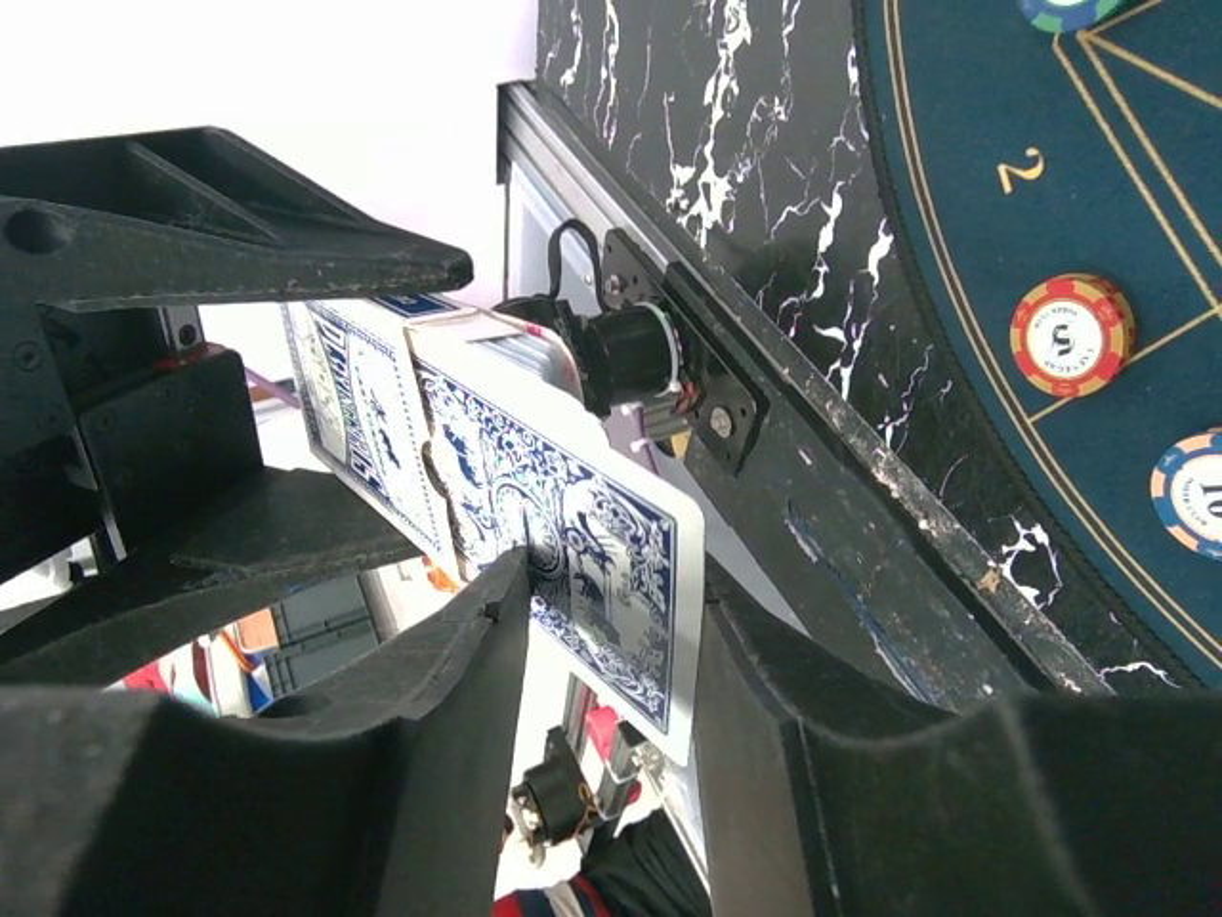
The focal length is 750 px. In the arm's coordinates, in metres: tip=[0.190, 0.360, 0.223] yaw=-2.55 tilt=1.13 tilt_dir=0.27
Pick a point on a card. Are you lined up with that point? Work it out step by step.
Card: at (531, 476)
Spot straight below the gripper: (1201, 372)
Offset right in the picture ~ 0.001 m
Offset up in the picture ~ 0.026 m, ignoring height (the point only appears below the landing spot because of the viewpoint)
Picture right, in the arm's axes = (cos(yaw), sin(yaw)) = (cos(-2.55), sin(-2.55)) = (-0.830, -0.558)
Picture up, in the arm's axes = (-sin(yaw), cos(yaw)) = (0.558, -0.830)
Move = offset right * picture right + offset up * picture up = 0.001 * (-0.830, -0.558) + 0.026 * (0.558, -0.830) = (0.014, -0.022) m
Target = tip + move = (0.190, 0.360) + (0.014, -0.022) = (0.204, 0.338) m
Distance to move = sqrt(0.014**2 + (-0.022)**2) = 0.026 m
Lined up (within 0.02 m)? 0.026 >= 0.02, so no
